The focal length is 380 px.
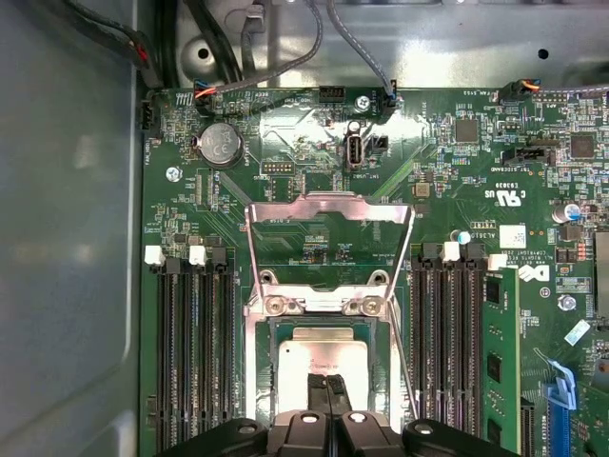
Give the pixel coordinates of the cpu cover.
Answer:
(328,202)

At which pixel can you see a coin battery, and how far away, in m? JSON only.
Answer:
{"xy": [220, 143], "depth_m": 0.181}

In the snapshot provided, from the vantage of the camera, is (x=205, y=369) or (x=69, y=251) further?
(x=205, y=369)

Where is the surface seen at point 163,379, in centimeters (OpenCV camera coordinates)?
(-7.0, 7.2, 18.4)

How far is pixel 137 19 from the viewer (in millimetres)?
186

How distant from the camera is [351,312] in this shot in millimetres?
180

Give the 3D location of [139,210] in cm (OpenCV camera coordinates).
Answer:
(-8.3, -1.1, 18.8)

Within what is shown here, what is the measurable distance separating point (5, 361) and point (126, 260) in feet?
0.248

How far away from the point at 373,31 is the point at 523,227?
0.426ft

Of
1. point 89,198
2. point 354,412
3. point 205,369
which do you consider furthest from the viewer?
point 205,369

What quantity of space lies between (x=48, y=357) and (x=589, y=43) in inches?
11.47

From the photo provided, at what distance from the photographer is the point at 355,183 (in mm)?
187

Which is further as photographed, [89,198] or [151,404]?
[151,404]

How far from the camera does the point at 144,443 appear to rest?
0.183 metres

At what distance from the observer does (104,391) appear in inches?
6.26

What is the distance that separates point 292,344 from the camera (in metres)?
0.177

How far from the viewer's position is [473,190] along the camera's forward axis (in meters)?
0.187

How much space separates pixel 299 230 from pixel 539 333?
0.129 m

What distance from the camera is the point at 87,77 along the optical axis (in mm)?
146
